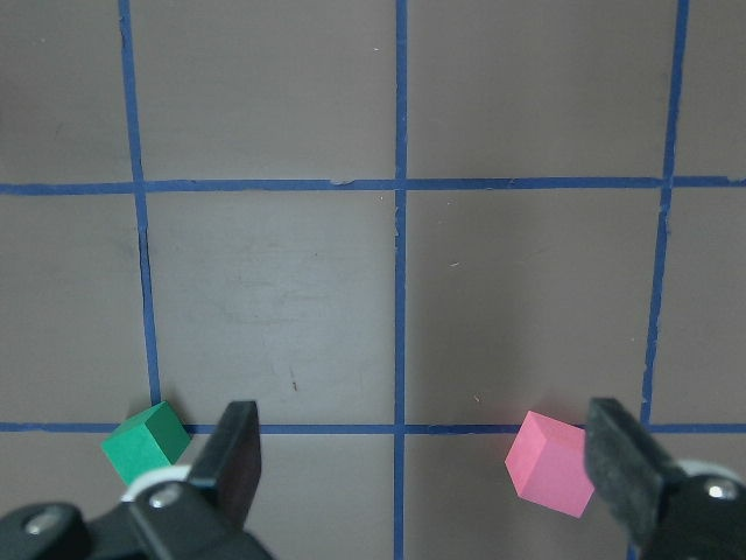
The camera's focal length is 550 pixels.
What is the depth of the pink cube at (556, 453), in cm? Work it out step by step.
Real span ≈ 7.9 cm
Edges: (539, 504), (567, 423)
Span in the image = √((567 − 539)² + (504 − 423)²) = 86 px
Distance = focal length × real span ÷ span in the image = 550 × 7.9 ÷ 86 = 50.5 cm
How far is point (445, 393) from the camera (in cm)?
52.8
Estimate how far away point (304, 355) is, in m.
0.52
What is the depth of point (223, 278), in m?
0.51
